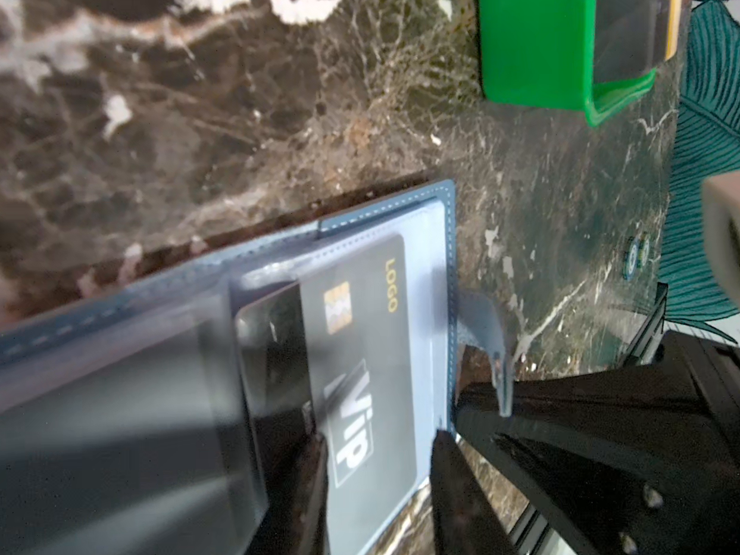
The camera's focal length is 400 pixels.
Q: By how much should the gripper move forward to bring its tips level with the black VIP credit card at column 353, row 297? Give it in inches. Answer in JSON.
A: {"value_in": 0.9}
